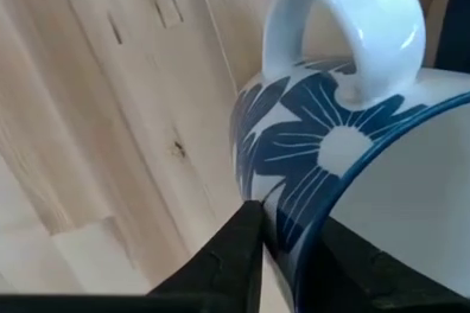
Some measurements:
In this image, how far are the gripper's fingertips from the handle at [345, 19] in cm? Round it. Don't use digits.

Six centimetres.

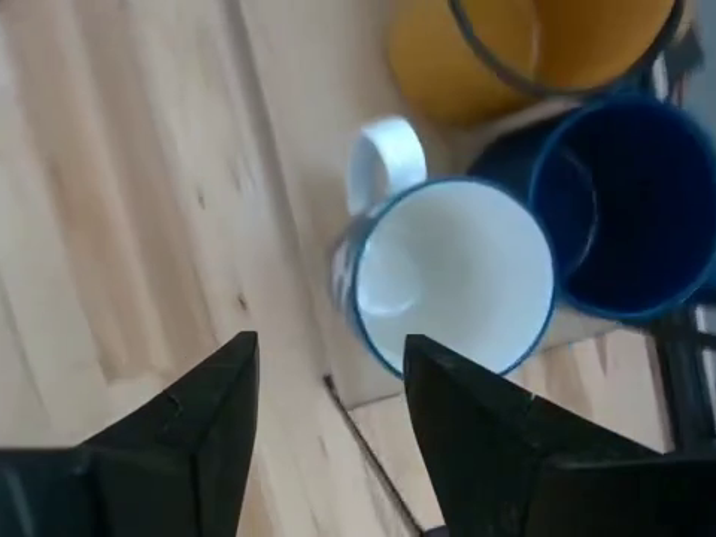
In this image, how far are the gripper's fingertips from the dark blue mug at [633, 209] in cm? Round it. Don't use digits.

Twenty-four centimetres.

